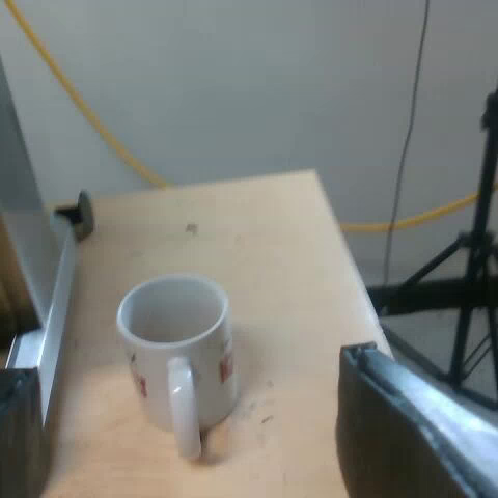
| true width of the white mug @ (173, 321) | 7.2 centimeters |
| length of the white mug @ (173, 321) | 13.5 centimeters |
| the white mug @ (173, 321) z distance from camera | 50.5 centimeters |
